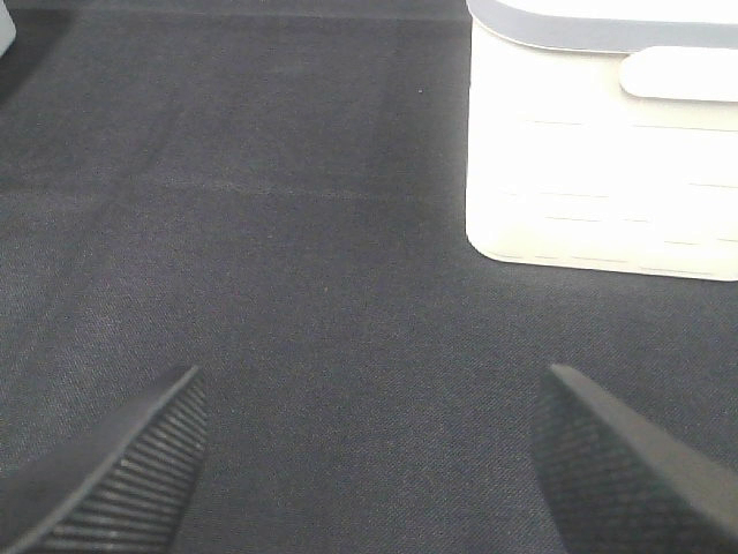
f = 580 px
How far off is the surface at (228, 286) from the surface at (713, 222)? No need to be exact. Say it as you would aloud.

thirty-three centimetres

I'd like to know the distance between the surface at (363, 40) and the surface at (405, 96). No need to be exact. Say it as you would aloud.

eleven centimetres

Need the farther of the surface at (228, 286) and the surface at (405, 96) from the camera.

the surface at (405, 96)

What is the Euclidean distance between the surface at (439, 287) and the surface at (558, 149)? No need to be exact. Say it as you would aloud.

thirteen centimetres

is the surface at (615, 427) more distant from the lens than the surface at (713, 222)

no

